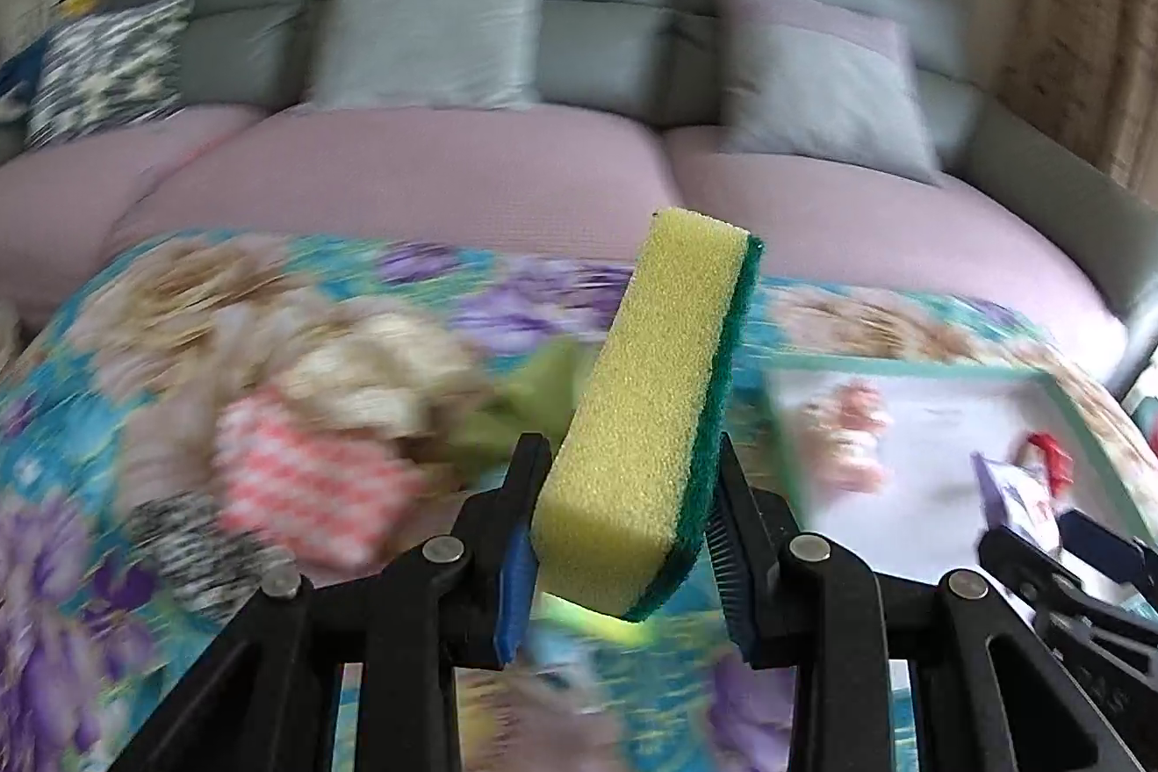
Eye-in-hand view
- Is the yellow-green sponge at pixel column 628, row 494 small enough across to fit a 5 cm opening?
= Yep
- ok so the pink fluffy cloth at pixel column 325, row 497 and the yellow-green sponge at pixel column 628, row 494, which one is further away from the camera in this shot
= pink fluffy cloth
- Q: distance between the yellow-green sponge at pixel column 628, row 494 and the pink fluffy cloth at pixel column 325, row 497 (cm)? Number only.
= 20.2
